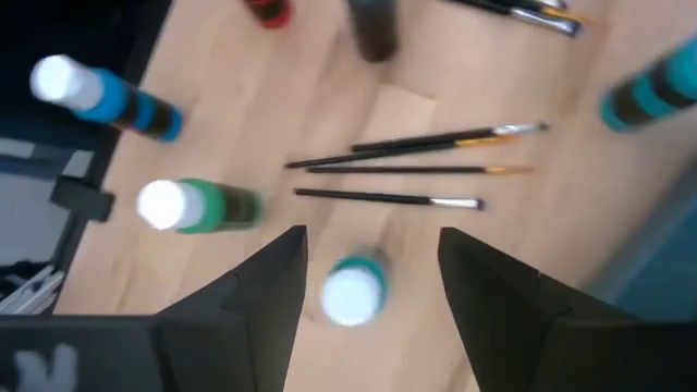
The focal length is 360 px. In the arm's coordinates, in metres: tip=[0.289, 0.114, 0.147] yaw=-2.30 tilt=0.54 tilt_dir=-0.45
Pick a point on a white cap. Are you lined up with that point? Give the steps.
White cap: pixel (352, 292)
Going straight down, the gripper lands at: (394, 256)
Error right in the picture ≈ -0.017 m
Error up in the picture ≈ -0.017 m
Picture right, in the arm's axes = (cos(yaw), sin(yaw)) = (cos(-2.30), sin(-2.30)) = (-0.666, -0.746)
Picture up, in the arm's axes = (-sin(yaw), cos(yaw)) = (0.746, -0.666)
Move = error right × picture right + error up × picture up = -0.017 × (-0.666, -0.746) + (-0.017) × (0.746, -0.666) = (-0.001, 0.024) m
Target = tip + move = (0.289, 0.114) + (-0.001, 0.024) = (0.288, 0.138) m
Length of the move = √((-0.001)² + 0.024²) = 0.024 m
Lined up (within 0.02 m)? 0.024 ≥ 0.02, so no
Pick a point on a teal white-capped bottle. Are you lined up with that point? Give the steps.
Teal white-capped bottle: pixel (192, 206)
Going straight down, the gripper lands at: (394, 256)
Error right in the picture ≈ -0.107 m
Error up in the picture ≈ 0.027 m
Picture right, in the arm's axes = (cos(yaw), sin(yaw)) = (cos(-2.30), sin(-2.30)) = (-0.666, -0.746)
Picture up, in the arm's axes = (-sin(yaw), cos(yaw)) = (0.746, -0.666)
Move = error right × picture right + error up × picture up = -0.107 × (-0.666, -0.746) + 0.027 × (0.746, -0.666) = (0.091, 0.062) m
Target = tip + move = (0.289, 0.114) + (0.091, 0.062) = (0.380, 0.176) m
Length of the move = √(0.091² + 0.062²) = 0.110 m
Lined up (within 0.02 m)? 0.110 ≥ 0.02, so no
